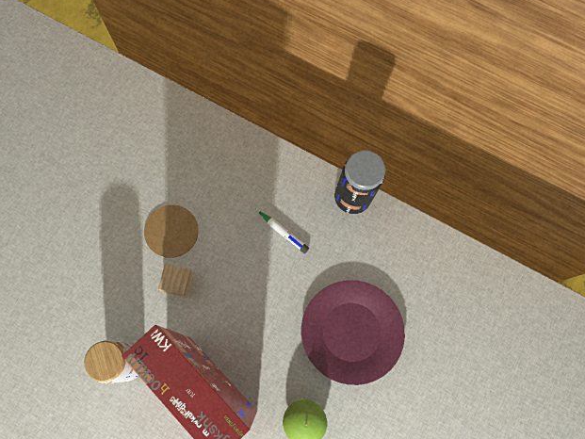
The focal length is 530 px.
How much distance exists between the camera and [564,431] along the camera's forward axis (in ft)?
2.992

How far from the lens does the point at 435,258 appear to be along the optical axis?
987 millimetres

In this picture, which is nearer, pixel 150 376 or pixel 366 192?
pixel 150 376

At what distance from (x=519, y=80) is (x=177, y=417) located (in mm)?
764

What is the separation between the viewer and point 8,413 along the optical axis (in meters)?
0.887

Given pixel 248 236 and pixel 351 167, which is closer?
pixel 351 167

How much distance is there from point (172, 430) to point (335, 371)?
0.978ft

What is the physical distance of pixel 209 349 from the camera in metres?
0.928

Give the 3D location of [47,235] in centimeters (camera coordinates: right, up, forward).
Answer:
(-45.8, -3.1, 97.4)

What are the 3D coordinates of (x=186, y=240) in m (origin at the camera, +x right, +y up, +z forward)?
(-0.196, -0.039, 0.976)

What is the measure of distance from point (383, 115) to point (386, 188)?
0.391m

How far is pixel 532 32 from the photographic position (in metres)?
0.821

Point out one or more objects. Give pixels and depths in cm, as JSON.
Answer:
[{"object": "jar", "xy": [359, 182], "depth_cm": 86.5}, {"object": "marker", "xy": [284, 233], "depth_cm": 97.6}, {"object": "block", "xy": [175, 280], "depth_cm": 91.4}]

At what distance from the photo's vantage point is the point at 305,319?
0.932 meters

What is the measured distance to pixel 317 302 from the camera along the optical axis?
3.094ft

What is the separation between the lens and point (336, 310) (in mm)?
951

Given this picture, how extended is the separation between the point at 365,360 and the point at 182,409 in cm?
39.8

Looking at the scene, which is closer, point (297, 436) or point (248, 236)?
point (297, 436)
